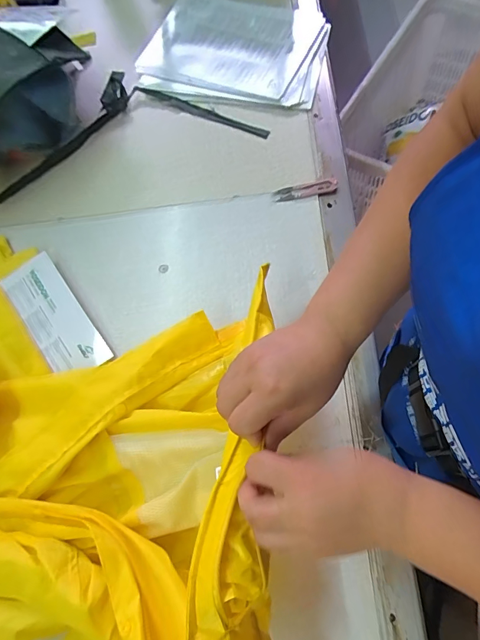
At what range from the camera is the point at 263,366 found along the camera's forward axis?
0.920 feet

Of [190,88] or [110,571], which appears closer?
[110,571]

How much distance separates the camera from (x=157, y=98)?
779mm

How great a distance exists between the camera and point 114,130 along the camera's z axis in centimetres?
75.9

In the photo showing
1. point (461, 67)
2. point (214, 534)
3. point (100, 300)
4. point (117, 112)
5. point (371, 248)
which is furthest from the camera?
point (461, 67)

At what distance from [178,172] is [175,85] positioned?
189 mm

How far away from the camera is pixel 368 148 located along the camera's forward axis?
177.4 cm

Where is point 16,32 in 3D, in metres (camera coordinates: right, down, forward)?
(-0.335, -0.429, 0.699)

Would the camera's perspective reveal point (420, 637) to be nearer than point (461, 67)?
Yes

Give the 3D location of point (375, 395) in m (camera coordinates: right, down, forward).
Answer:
(0.179, 0.103, 0.469)

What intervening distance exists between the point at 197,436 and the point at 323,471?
0.649ft

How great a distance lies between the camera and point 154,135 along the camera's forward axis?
741mm

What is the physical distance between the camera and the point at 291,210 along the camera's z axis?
0.625 metres

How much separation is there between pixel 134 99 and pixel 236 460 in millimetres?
716

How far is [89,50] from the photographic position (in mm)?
836

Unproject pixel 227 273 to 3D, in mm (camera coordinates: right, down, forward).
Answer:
(-15, -62, 584)

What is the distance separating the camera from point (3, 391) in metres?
0.533

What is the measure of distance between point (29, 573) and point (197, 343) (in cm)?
29.5

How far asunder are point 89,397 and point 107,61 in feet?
2.399

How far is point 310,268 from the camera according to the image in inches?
22.44

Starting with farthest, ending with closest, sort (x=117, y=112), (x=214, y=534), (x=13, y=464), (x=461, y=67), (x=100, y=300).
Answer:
(x=461, y=67) > (x=117, y=112) > (x=100, y=300) > (x=13, y=464) > (x=214, y=534)

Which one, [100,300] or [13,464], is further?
[100,300]

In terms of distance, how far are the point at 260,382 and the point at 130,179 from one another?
54.0 cm
